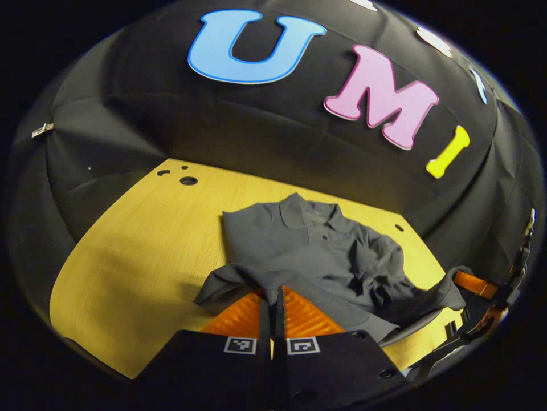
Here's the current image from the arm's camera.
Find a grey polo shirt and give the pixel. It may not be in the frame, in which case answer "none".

(x=307, y=245)

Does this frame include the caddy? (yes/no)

No.

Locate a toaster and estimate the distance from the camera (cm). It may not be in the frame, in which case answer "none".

none

